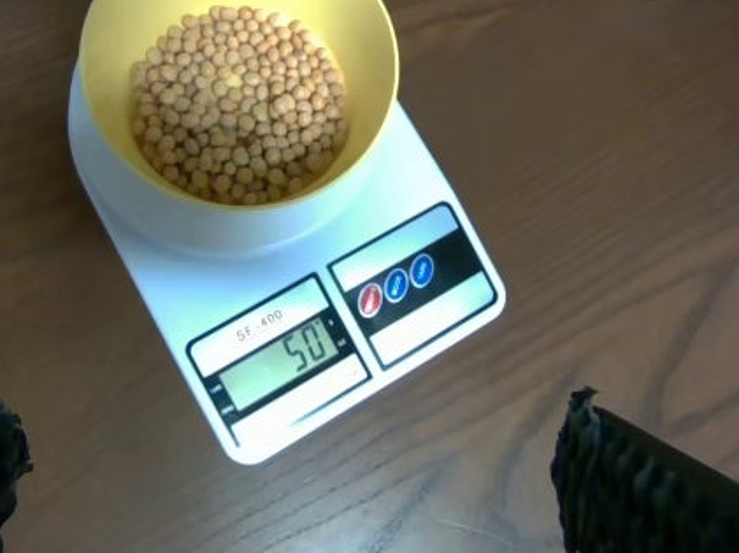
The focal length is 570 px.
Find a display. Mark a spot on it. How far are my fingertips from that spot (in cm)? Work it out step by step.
Where the fingertips would meet: pixel (287, 439), depth ≈ 9.5 cm
Display: pixel (299, 351), depth ≈ 25.5 cm
Forward = object depth - fingertip depth = 25.5 - 9.5 = 16.0 cm
Right of the fingertips ≈ 0.4 cm
Down from the fingertips ≈ 1.7 cm
Straight-line distance = sqrt(forward^2 + right^2 + down^2) = sqrt(16.0^2 + 0.4^2 + 1.7^2) = 16.1 cm
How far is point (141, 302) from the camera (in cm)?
27.0
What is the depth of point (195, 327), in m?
0.249
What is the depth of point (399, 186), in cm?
27.0
